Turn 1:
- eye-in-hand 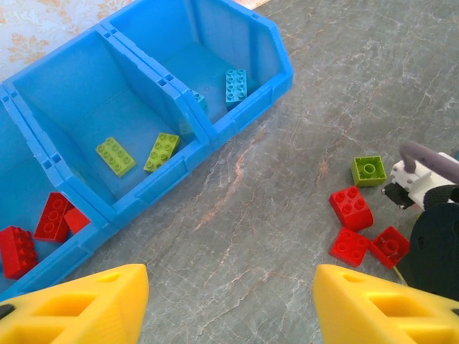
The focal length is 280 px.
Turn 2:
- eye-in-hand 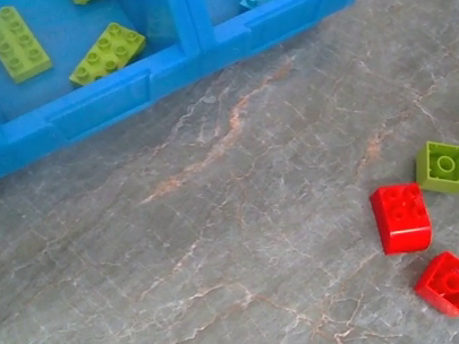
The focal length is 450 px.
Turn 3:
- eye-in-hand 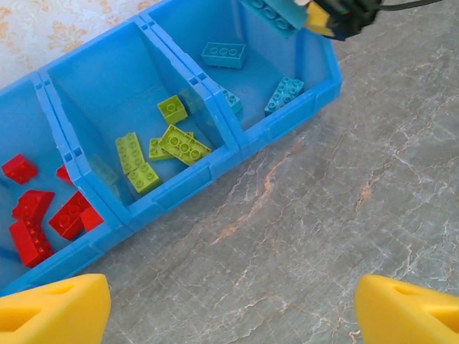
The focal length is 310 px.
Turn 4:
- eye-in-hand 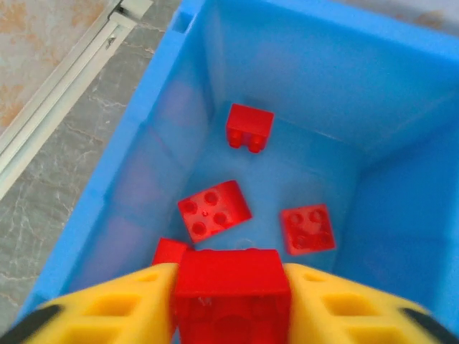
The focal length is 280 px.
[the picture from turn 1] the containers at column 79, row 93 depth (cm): 43.2
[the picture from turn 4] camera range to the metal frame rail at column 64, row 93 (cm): 25.9
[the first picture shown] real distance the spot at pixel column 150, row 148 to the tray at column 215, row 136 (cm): 12.0
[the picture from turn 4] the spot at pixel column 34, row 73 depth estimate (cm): 29.0
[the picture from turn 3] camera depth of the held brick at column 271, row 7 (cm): 29.1
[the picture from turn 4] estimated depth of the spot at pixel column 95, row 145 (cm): 23.8
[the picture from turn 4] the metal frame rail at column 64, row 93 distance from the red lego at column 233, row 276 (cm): 25.7
